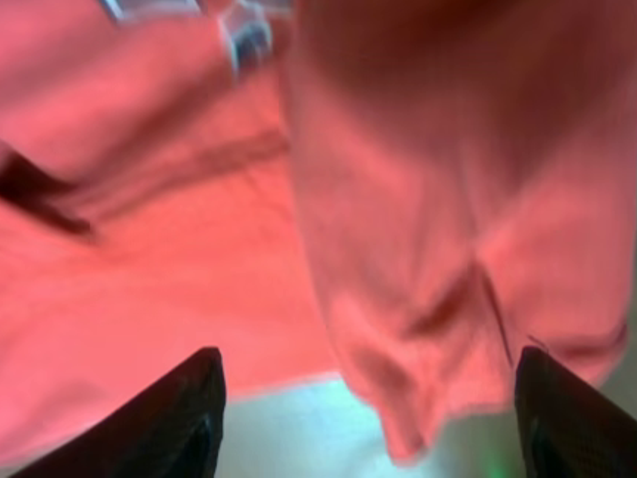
whats the distance gripper tips -> the red fabric near x=260, y=224
Report lengths in cm. It measures 10.0 centimetres.
